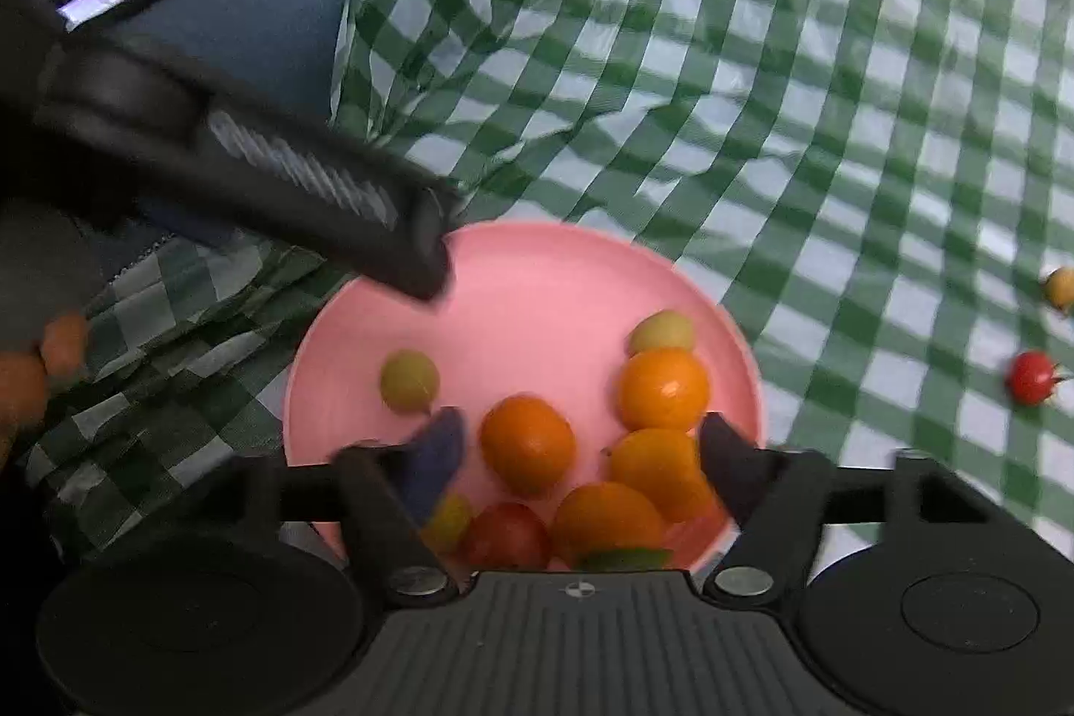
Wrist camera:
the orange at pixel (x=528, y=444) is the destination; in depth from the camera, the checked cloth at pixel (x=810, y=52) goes closer
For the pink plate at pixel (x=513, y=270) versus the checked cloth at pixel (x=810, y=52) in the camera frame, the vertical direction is down.
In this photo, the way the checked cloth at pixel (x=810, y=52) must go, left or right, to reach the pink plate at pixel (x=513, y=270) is left.
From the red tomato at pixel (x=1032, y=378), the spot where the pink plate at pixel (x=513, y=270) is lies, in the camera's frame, 29 cm to the left, 6 cm up and 5 cm forward.
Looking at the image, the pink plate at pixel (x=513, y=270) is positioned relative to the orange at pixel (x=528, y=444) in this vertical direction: up.
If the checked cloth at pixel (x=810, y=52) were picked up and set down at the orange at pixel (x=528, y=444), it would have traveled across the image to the left.
